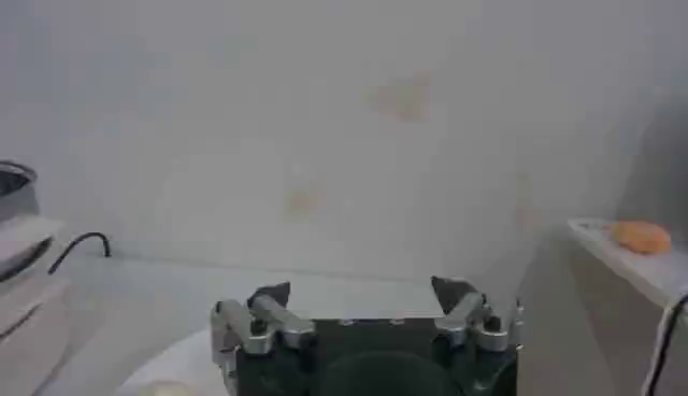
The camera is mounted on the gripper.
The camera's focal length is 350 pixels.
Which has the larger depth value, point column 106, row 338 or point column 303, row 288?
Point column 303, row 288

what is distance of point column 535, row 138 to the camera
About 0.581 metres

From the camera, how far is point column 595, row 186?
About 0.612 metres

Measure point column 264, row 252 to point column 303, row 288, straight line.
About 0.097 metres

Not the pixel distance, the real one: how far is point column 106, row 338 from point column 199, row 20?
About 0.478 metres

